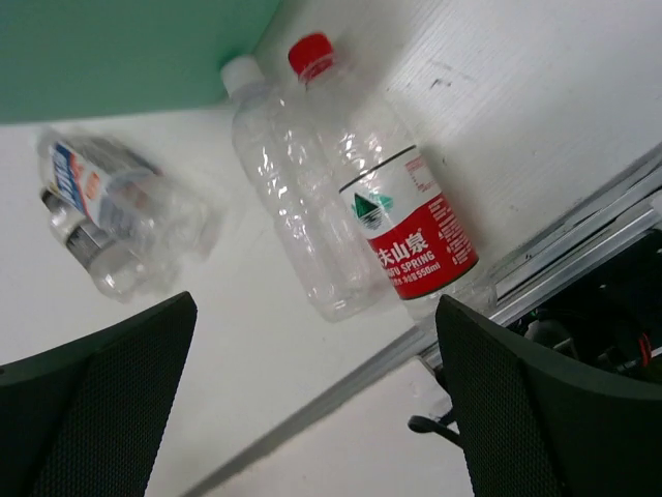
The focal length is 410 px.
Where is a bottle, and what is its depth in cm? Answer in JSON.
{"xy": [276, 147], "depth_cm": 35.6}
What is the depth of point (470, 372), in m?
0.111
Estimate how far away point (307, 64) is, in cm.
28.0
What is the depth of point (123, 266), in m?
0.408
